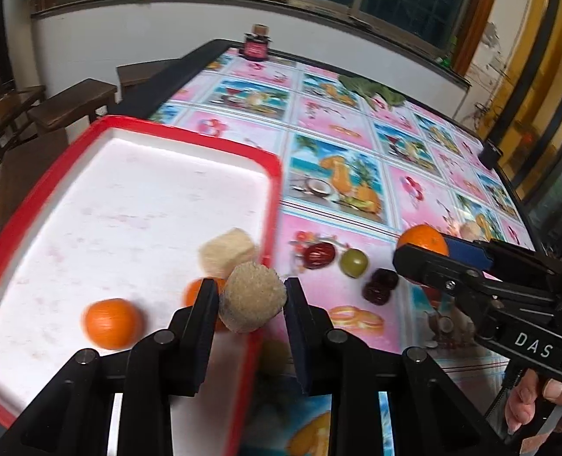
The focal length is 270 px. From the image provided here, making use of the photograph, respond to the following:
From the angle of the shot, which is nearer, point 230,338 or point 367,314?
point 230,338

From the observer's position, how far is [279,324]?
0.192 meters

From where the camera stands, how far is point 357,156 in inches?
14.36

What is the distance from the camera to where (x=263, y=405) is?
0.497 feet

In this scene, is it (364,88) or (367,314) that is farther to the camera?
(364,88)

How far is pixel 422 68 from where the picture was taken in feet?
3.673

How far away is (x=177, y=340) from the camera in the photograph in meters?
0.075

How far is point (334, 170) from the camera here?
13.02 inches

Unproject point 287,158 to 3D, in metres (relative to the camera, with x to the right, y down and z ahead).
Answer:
(0.009, -0.085, 0.321)

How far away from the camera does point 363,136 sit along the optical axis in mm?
408

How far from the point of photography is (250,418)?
0.472 feet

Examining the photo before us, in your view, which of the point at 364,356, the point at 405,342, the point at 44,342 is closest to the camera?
the point at 364,356

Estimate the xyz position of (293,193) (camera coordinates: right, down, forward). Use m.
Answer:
(0.013, -0.037, 0.285)

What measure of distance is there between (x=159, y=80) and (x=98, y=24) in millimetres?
1325

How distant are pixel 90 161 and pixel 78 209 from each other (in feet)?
0.220

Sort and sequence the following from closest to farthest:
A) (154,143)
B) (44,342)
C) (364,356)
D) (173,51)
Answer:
(364,356) < (44,342) < (154,143) < (173,51)

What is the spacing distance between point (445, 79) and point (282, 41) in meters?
0.940

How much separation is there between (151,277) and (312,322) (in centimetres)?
13.6

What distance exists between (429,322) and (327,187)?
0.188 m

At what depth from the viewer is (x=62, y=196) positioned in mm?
189

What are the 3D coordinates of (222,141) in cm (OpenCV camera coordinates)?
(-5.9, -8.8, 26.0)

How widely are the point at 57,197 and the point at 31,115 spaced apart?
3.440ft

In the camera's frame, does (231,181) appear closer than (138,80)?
Yes
